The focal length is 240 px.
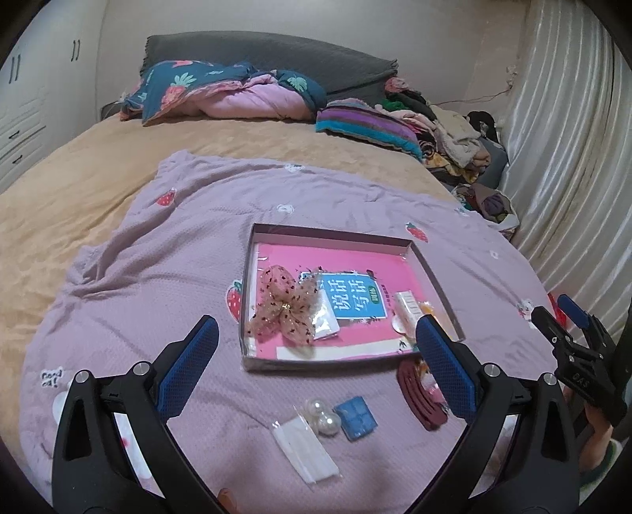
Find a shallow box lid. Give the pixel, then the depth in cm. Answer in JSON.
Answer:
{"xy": [334, 234], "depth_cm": 41.7}

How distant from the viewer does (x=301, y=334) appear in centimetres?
26.2

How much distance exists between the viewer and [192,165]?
1.700 feet

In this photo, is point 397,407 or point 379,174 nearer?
point 397,407

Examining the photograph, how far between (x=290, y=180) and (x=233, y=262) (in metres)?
0.309

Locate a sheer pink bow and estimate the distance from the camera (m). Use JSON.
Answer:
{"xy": [285, 312], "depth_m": 0.278}

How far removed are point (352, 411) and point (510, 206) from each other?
1843 mm

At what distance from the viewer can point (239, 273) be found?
33.6 cm

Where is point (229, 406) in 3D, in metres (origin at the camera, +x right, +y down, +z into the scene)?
(-0.088, 0.158, 0.201)

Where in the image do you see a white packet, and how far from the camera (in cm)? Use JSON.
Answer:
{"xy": [303, 448], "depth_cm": 17.2}

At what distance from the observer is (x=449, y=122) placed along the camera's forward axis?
1.521 meters

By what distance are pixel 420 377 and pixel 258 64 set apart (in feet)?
6.836

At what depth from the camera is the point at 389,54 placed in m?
1.560

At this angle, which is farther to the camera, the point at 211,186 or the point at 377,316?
the point at 211,186

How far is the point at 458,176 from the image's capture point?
1.595 m

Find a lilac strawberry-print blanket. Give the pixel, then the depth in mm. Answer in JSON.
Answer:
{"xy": [165, 276], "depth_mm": 295}

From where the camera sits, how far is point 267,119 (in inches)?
43.97

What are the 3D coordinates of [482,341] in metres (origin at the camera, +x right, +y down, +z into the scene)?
(0.287, 0.154, 0.328)

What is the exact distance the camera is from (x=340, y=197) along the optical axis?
22.81 inches

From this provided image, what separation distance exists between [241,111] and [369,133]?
0.648m
